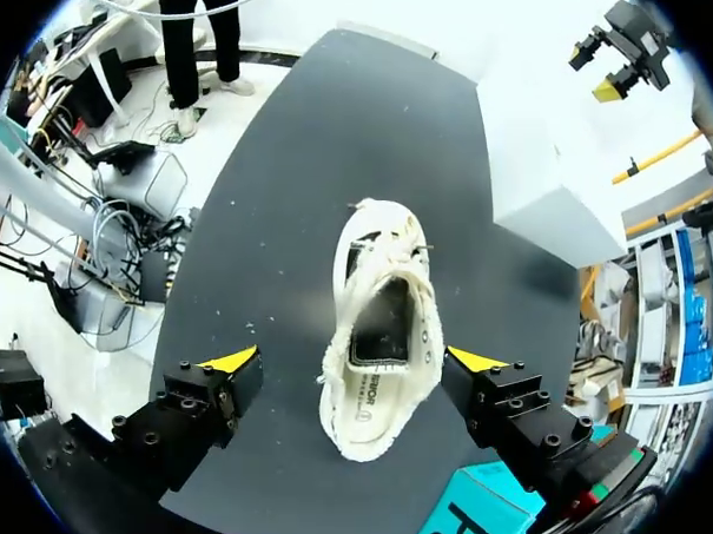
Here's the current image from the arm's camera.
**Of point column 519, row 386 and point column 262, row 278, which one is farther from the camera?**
The farther one is point column 262, row 278.

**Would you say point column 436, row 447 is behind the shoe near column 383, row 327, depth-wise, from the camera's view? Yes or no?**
Yes

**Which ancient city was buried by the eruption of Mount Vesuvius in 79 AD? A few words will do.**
Pompeii

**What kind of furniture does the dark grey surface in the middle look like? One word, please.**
Table

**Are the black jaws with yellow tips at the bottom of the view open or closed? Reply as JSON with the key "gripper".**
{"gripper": "open"}

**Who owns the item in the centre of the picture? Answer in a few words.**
Can't tell from the photo.

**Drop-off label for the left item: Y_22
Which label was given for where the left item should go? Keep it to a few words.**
Y_22

